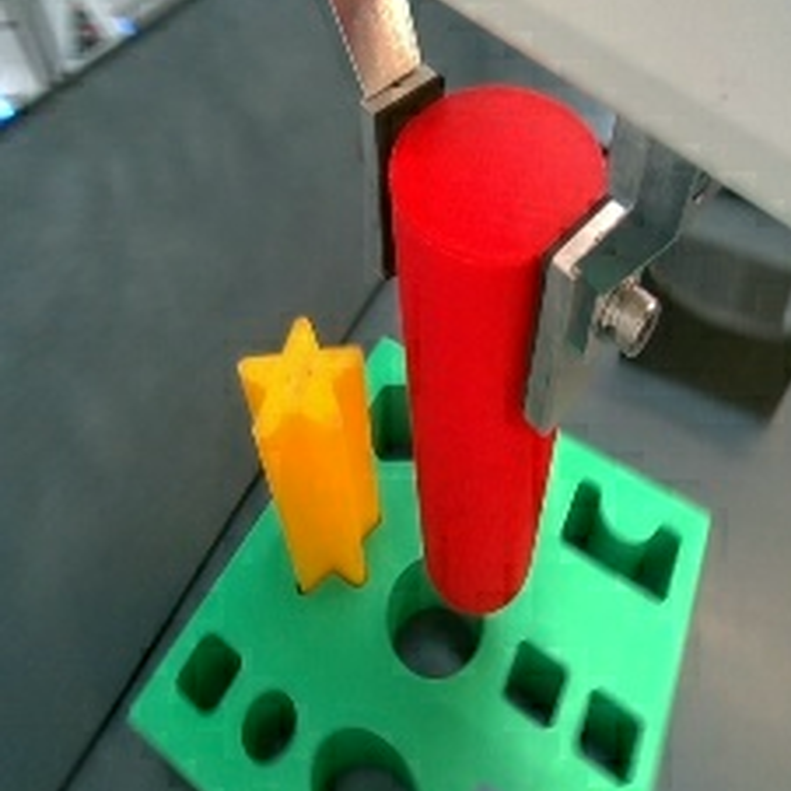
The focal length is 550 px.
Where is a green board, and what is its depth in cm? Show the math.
Location: (558, 701)
Edge pixels: (239, 553), (656, 775)
Apparent size = √((656 − 239)² + (775 − 553)²) = 472 px
Actual size ≈ 23.0 cm
Distance = focal length × actual size / apparent size = 550 × 23.0 / 472 = 26.8 cm
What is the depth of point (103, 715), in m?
0.31
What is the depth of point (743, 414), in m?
0.42
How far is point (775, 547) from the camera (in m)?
0.37
